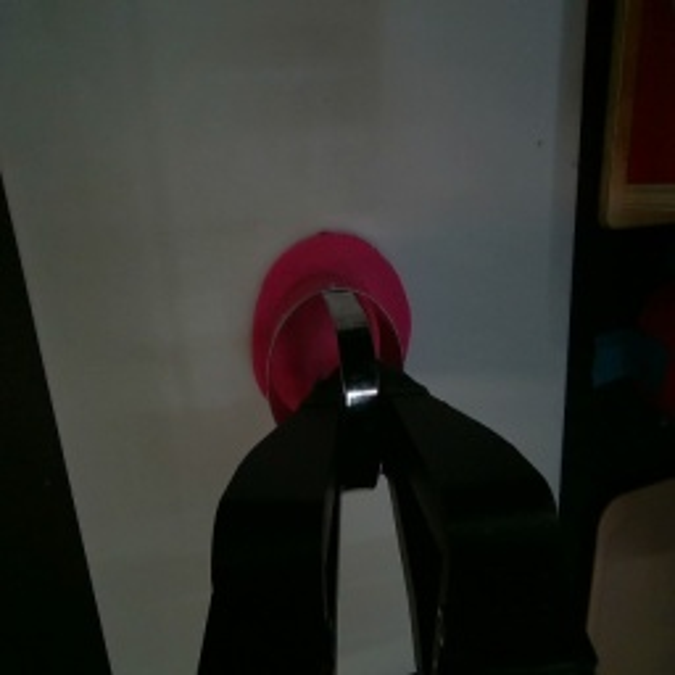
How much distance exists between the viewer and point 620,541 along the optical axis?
27.6cm

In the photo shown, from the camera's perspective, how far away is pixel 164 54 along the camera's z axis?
17.5cm

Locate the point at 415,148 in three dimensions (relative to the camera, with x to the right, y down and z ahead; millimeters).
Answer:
(39, -70, 204)

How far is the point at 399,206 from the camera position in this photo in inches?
8.21

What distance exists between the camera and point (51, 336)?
0.623 feet

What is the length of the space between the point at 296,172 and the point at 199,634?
20.2 cm

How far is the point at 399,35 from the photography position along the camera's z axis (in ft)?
0.628

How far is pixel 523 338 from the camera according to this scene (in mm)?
238

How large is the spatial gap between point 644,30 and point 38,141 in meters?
0.278

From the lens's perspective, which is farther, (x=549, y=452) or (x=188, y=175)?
(x=549, y=452)

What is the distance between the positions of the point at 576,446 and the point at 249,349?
0.209m

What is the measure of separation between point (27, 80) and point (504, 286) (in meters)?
0.236

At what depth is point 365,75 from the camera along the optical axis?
0.631 feet

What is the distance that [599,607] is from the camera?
28.6cm

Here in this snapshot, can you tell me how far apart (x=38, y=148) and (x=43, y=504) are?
129 millimetres

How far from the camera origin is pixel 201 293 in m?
0.199

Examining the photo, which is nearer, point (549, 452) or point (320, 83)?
point (320, 83)

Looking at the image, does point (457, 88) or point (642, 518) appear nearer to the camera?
point (457, 88)

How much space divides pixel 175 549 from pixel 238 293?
0.368ft

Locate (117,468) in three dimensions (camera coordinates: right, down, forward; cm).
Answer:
(-11.2, 5.0, 20.9)

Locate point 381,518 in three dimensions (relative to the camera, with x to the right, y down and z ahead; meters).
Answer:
(0.026, 0.080, 0.243)
